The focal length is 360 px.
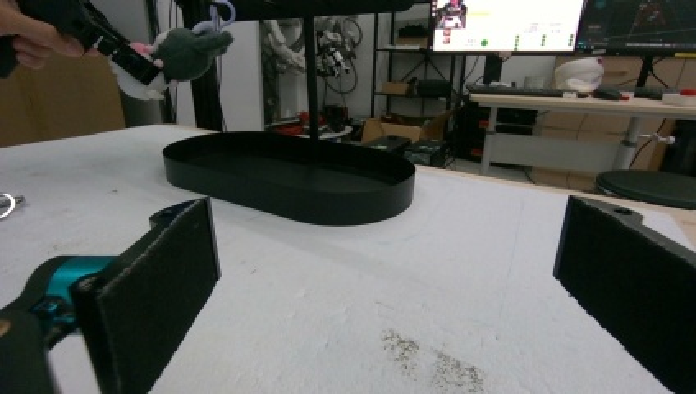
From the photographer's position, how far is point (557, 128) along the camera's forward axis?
7.182ft

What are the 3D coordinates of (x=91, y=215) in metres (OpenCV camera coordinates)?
(-0.224, 0.017, 0.309)

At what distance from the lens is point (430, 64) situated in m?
3.117

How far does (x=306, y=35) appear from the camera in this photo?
0.388 meters

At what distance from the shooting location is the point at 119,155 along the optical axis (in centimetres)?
49.1

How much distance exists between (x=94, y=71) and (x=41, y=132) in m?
0.398

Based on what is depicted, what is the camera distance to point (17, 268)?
232 millimetres

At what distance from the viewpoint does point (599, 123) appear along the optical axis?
205.2cm

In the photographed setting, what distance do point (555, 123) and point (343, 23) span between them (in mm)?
1919

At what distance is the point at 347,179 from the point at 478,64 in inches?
113.84

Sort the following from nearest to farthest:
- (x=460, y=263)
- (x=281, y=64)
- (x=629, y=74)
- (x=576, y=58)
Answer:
(x=460, y=263), (x=576, y=58), (x=629, y=74), (x=281, y=64)

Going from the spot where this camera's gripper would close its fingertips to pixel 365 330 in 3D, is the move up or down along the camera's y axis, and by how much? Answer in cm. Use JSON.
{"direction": "down", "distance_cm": 6.4}

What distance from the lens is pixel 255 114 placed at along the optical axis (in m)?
2.389

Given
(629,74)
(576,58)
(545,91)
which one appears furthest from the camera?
(629,74)

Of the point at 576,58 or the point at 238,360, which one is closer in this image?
the point at 238,360

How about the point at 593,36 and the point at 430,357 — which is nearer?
the point at 430,357

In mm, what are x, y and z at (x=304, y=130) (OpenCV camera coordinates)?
(-357, -537, 2923)

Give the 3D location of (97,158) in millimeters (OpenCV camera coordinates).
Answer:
(-333, -50, 471)

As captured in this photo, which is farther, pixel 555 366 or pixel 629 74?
pixel 629 74

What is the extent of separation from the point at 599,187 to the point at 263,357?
1.154 meters

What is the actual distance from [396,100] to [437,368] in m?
3.333

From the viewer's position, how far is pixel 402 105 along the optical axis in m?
3.312

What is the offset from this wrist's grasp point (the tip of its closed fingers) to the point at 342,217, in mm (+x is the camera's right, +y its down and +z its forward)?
(-14, 11, 186)

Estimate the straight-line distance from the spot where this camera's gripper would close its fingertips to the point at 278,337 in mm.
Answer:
105

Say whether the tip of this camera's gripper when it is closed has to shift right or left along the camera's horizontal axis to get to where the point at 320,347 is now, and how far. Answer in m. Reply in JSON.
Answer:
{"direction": "left", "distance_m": 0.022}

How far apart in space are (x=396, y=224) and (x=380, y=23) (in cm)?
324.4

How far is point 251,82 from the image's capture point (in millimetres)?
2305
